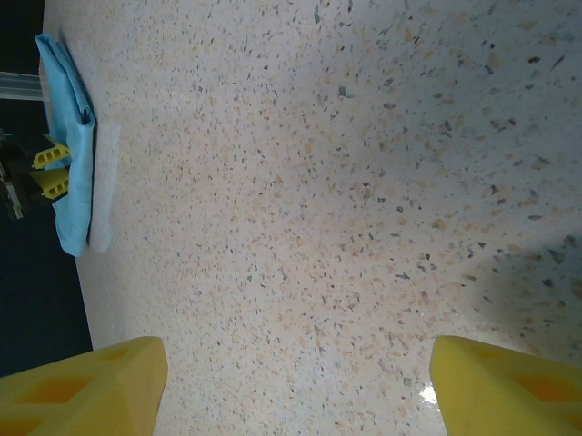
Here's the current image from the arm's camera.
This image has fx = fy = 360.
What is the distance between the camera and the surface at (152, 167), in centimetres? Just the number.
28.7

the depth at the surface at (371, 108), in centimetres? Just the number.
11.9

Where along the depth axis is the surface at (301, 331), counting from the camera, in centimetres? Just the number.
16.6

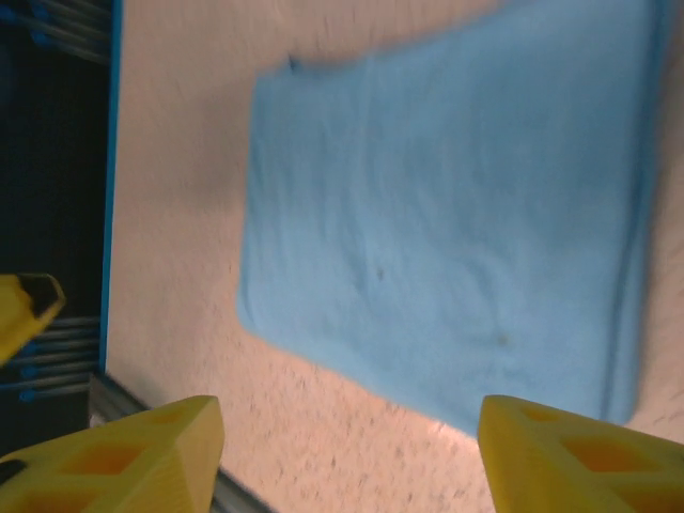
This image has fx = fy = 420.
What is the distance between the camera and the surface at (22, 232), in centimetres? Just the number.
61.9

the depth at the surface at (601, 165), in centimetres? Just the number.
16.7

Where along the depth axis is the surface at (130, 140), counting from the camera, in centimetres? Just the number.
58.0

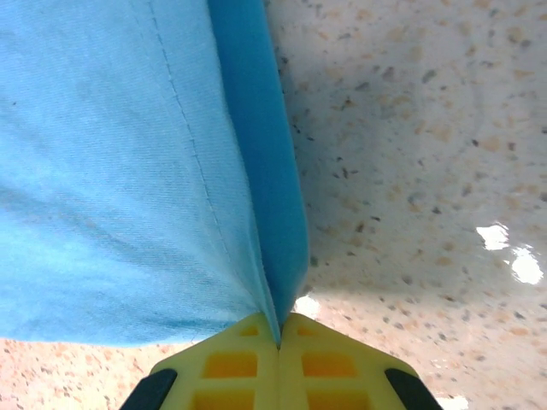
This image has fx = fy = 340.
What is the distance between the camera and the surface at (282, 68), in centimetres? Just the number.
8.7

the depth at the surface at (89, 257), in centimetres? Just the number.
12.3

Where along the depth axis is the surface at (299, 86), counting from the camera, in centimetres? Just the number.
8.8

